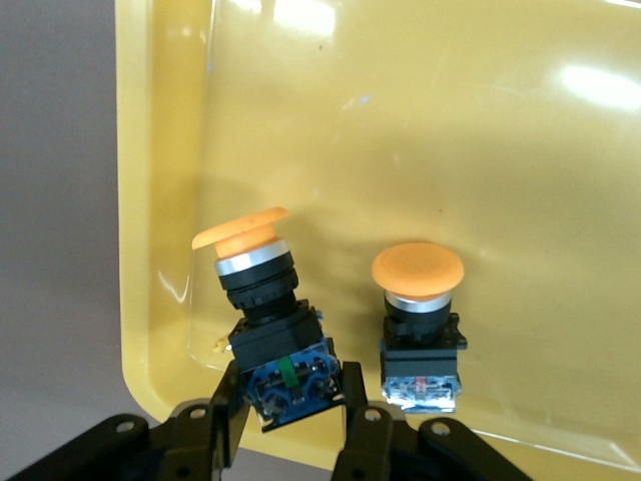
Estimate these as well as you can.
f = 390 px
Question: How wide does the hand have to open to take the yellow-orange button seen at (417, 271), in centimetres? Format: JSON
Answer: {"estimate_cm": 3.9}

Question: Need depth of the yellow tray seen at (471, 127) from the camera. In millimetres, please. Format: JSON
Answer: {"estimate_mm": 166}

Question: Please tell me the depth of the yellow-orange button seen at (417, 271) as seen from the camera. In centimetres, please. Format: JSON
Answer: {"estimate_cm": 16.8}

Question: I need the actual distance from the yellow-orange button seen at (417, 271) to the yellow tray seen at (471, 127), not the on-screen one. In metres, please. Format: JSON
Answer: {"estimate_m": 0.066}

